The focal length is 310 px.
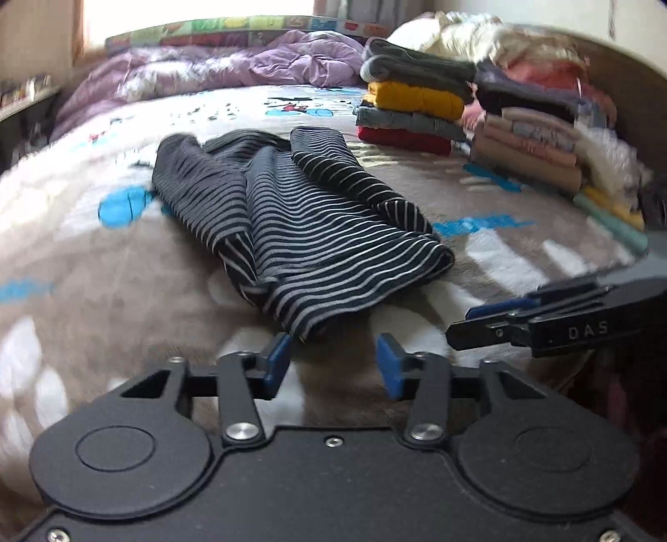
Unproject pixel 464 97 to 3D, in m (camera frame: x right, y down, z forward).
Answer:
(0.274, -0.363, 0.548)

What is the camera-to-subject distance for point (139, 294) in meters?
0.227

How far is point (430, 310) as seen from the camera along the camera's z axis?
257 millimetres

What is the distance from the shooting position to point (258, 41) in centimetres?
142.1

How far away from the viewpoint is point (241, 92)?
3.622 feet

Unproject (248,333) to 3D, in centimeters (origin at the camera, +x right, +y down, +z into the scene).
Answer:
(-6.3, 4.7, 21.7)

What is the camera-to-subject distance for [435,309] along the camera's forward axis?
0.258 metres

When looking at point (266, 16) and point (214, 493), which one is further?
point (266, 16)

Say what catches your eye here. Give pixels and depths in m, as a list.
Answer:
- striped garment (300, 233): 0.290 m
- bed (125, 299): 0.220 m

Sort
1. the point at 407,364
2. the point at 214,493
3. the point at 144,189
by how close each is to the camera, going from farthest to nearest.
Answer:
the point at 144,189 > the point at 407,364 > the point at 214,493

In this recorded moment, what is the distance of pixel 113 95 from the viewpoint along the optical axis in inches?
40.23

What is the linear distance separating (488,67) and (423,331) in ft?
1.982

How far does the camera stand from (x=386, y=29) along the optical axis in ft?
5.134

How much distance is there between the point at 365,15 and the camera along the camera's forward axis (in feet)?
4.835

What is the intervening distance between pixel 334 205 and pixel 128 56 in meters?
1.668

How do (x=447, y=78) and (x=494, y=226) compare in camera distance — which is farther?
(x=447, y=78)

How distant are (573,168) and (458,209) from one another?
34.1cm

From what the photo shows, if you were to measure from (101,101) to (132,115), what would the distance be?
0.507 metres
